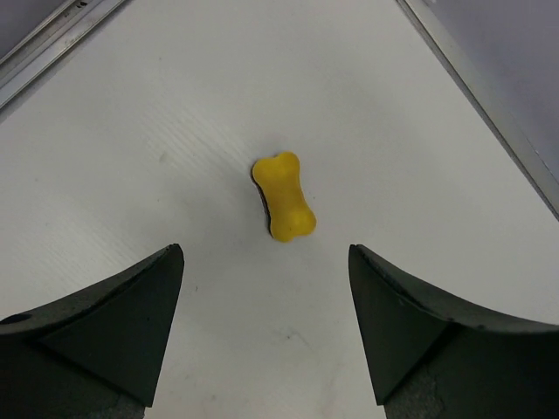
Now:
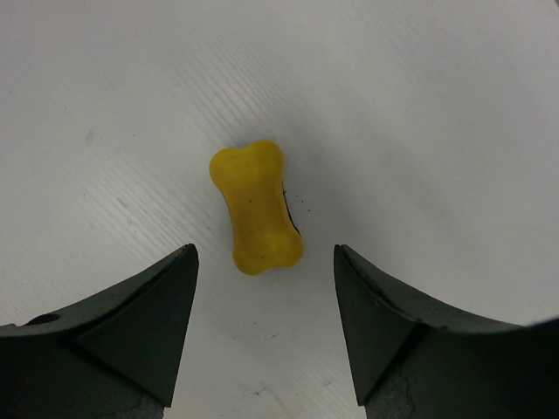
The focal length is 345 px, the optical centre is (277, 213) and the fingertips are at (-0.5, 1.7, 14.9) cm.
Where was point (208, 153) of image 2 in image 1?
[245, 163]
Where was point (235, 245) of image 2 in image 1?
[272, 222]
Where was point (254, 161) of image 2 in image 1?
[282, 165]
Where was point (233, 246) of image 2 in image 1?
[270, 223]
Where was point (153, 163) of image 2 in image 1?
[208, 172]
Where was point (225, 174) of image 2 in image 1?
[263, 175]
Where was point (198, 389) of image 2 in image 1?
[243, 338]
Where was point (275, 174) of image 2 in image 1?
[296, 173]
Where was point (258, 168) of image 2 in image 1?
[284, 170]
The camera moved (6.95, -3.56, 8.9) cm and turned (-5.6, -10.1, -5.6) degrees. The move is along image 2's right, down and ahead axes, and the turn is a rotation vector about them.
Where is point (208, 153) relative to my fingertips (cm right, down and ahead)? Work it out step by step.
Same point in image 1: (245, 163)
Lens distortion: small
Corrected for the turn = (245, 163) rotated by (5.6, 10.1, 5.6) degrees = (313, 128)
Parallax in x = 313 − 208 = 105 px
Pixels from centre = 313 − 277 = 36 px
Depth = (focal length × move right − pixels from centre × move ahead) ÷ parallax = (345 × 6.95 − 36 × 8.9) ÷ 105 = (2397.75 − 320.4) ÷ 105 = 2077.35 ÷ 105 = 19.8 cm
Right of the camera = (x − centre x) × depth ÷ focal length = (208 − 277) × 19.8 ÷ 345 = -4.0 cm
Down from the camera = (y − centre y) × depth ÷ focal length = (153 − 213) × 19.8 ÷ 345 = -3.4 cm
From the fingertips = (right, down, depth) − fingertips = (-4.0, -3.4, 19.8) − (-0.5, 1.7, 14.9) = (-3.5, -5.1, 4.9) cm
Between the fingers? no
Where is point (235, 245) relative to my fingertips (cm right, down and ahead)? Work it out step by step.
Same point in image 1: (272, 222)
Lens distortion: small
Corrected for the turn = (272, 222) rotated by (5.6, 10.1, 5.6) degrees = (334, 191)
Parallax in x = 334 − 235 = 99 px
Pixels from centre = 334 − 277 = 57 px
Depth = (focal length × move right − pixels from centre × move ahead) ÷ parallax = (345 × 6.95 − 57 × 8.9) ÷ 99 = (2397.75 − 507.3) ÷ 99 = 1890.45 ÷ 99 = 19.1 cm
Right of the camera = (x − centre x) × depth ÷ focal length = (235 − 277) × 19.1 ÷ 345 = -2.3 cm
Down from the camera = (y − centre y) × depth ÷ focal length = (245 − 213) × 19.1 ÷ 345 = 1.8 cm
From the fingertips = (right, down, depth) − fingertips = (-2.3, 1.8, 19.1) − (-0.5, 1.7, 14.9) = (-1.8, 0.1, 4.2) cm
Between the fingers? no
